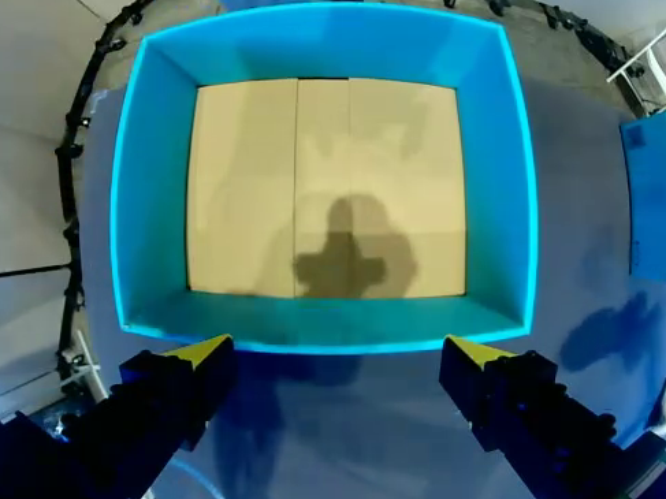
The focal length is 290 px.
Input: Which one's further back, the spot at pixel column 423, row 234 or the spot at pixel column 339, row 47?
Output: The spot at pixel column 423, row 234.
Input: What's the depth to the spot at pixel column 368, row 373?
Output: The camera is 0.353m from the spot at pixel column 368, row 373.
Input: In this photo, does the spot at pixel column 467, row 105 lie less than 0.15m from the point the shot was taken from?
Output: No
